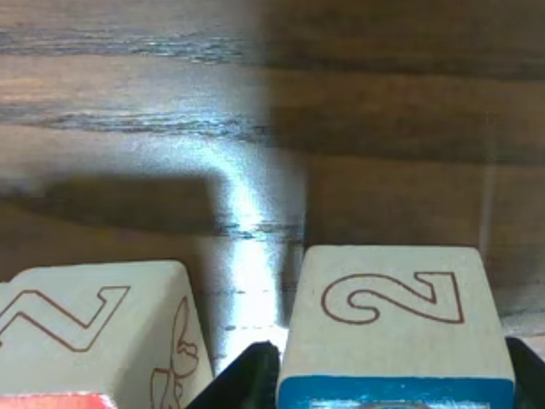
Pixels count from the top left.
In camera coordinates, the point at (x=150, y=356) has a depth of 8.9 cm.
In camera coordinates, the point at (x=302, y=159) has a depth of 9.2 cm.
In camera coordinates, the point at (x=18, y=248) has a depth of 10.9 cm.
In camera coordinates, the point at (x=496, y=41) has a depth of 7.8 cm.
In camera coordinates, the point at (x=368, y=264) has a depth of 9.2 cm.
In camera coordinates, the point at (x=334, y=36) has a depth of 8.2 cm.
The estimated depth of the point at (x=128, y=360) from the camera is 8.4 cm.
